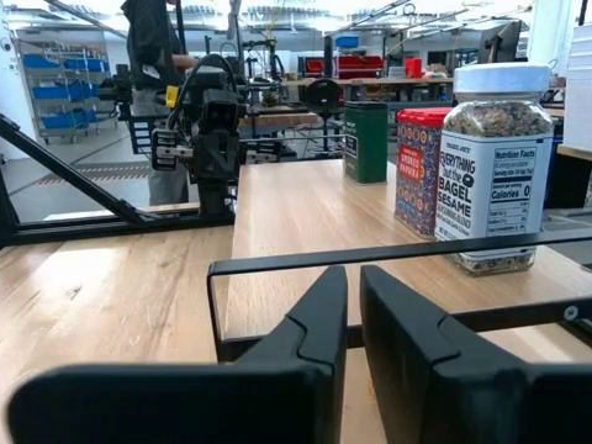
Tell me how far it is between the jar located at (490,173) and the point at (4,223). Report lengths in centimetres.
77.4cm
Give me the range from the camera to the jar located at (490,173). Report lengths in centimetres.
Approximately 19.7cm.
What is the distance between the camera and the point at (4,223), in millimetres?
Roughly 696mm from the viewpoint.
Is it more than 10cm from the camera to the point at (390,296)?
No.
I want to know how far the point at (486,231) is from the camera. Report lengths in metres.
Estimated at 0.207m.
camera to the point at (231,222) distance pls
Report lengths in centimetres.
The depth is 75.6cm.
